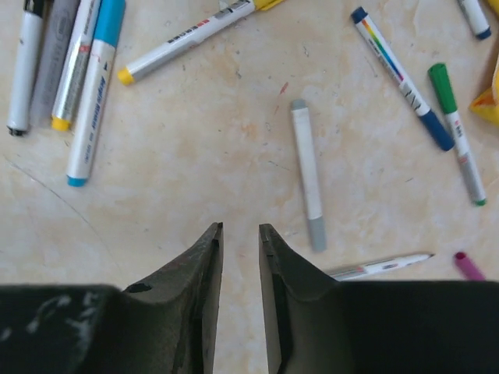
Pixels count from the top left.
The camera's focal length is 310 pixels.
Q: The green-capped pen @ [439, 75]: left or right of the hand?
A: right
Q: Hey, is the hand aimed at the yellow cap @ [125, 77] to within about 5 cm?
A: No.
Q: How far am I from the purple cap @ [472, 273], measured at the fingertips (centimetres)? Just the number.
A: 27.8
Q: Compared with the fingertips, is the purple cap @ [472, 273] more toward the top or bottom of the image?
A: Bottom.
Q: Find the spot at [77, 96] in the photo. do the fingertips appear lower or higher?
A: Lower.
